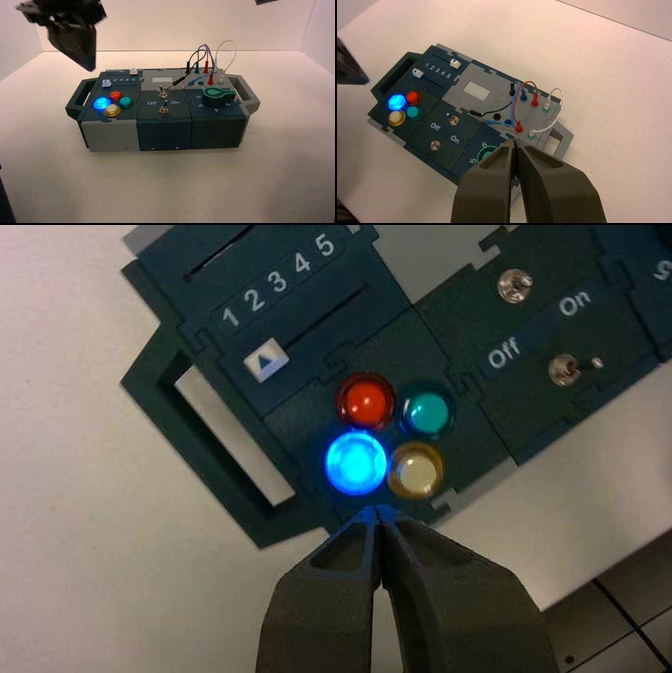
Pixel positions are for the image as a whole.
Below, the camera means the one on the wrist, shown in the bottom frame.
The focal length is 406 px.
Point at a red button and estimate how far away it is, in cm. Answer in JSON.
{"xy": [366, 404], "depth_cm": 20.7}
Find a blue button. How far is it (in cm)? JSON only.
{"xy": [356, 463], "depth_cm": 21.4}
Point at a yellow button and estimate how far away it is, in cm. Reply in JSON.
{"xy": [416, 470], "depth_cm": 21.7}
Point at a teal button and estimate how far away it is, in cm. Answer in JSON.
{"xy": [427, 411], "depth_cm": 21.1}
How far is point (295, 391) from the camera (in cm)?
21.3
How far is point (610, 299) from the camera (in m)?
0.216
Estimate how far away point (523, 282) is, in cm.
21.1
